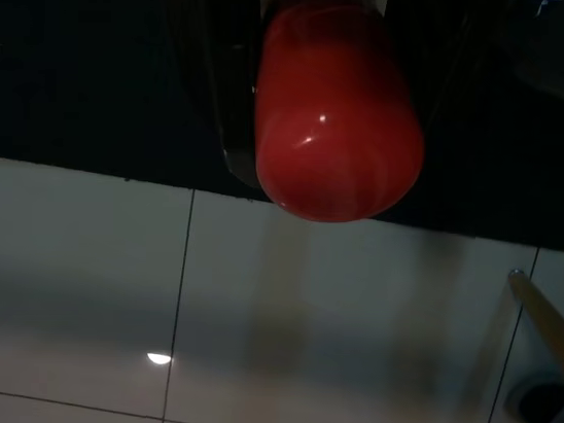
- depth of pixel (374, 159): 6.1 centimetres
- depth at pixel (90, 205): 61.4 centimetres
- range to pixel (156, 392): 68.0 centimetres
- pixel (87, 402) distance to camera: 68.4 centimetres
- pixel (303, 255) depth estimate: 63.7 centimetres
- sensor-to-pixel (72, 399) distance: 68.3 centimetres
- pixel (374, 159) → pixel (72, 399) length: 79.9 centimetres
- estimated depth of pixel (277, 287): 64.8 centimetres
